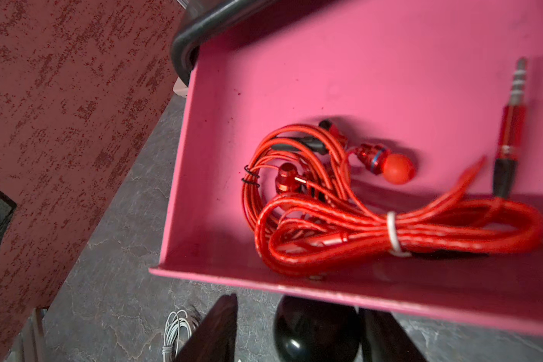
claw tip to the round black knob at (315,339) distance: 1.6 cm
